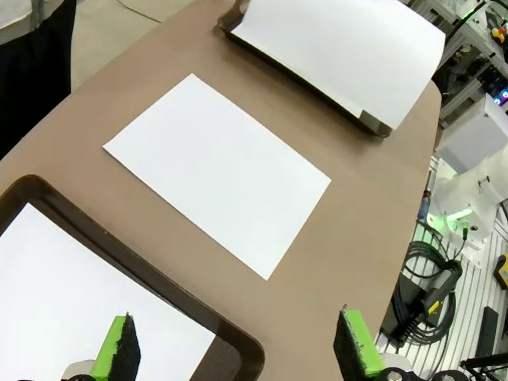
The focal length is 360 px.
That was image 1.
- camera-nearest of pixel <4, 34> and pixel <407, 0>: Pixel <4, 34>
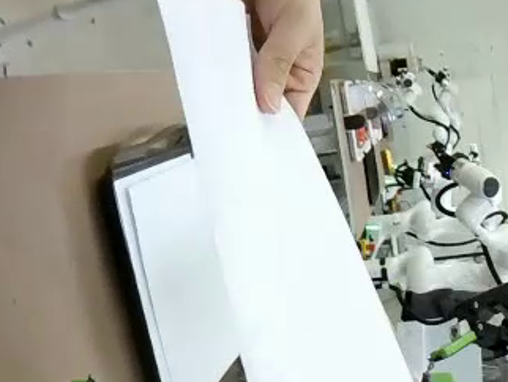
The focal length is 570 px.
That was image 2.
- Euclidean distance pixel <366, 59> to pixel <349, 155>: 1.306 m
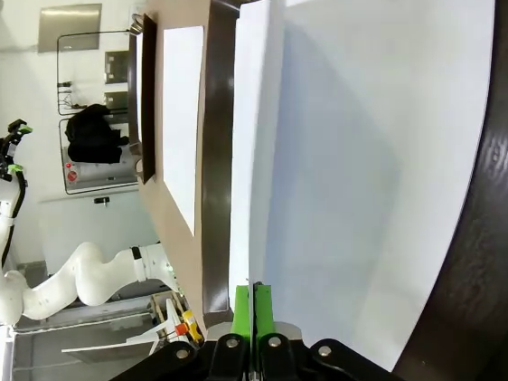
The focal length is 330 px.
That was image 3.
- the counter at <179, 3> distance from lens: 0.439 m
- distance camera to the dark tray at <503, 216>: 0.088 m
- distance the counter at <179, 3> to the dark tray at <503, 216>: 0.502 m
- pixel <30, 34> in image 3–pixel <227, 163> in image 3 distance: 4.353 m
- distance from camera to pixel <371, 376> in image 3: 0.082 m
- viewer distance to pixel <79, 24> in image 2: 2.076 m
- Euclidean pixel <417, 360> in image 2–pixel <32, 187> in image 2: 2.204 m
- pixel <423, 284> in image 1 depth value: 0.757 m
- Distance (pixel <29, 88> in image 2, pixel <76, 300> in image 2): 0.194 m
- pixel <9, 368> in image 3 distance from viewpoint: 2.419 m
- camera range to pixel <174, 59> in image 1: 0.590 m
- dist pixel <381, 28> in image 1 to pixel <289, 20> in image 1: 0.150 m
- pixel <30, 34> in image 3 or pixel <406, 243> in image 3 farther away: Pixel <30, 34> in image 3
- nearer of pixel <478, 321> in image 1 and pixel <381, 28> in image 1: Pixel <381, 28> in image 1
